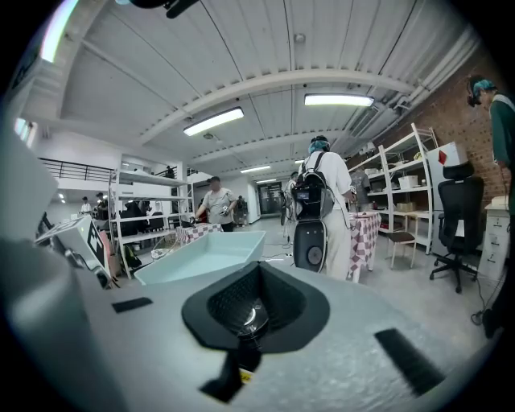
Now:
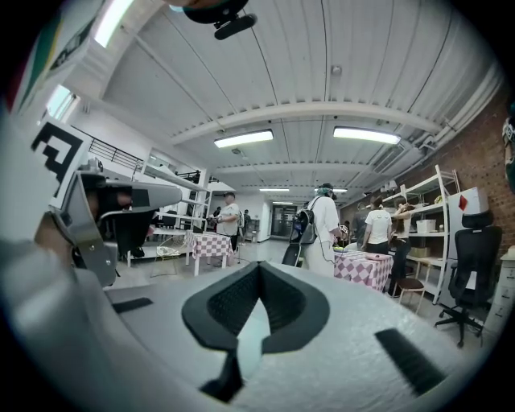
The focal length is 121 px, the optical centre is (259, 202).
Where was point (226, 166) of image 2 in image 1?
[202, 155]
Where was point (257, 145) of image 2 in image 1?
[228, 125]
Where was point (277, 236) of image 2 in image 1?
[267, 215]
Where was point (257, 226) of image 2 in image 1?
[245, 209]
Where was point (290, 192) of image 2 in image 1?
[271, 169]
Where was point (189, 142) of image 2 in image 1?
[158, 137]
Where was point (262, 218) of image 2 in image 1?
[249, 200]
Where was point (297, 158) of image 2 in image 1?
[272, 132]
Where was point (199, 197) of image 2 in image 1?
[181, 192]
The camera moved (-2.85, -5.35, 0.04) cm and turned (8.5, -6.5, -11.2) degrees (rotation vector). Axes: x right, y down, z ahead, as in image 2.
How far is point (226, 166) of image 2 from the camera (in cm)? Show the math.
In image 1: (202, 155)
Lens distortion: too large to triangulate
Depth by eye ≈ 421.3 cm
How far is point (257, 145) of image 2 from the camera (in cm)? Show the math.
In image 1: (228, 125)
Lens distortion: too large to triangulate
Depth by eye ≈ 284.9 cm
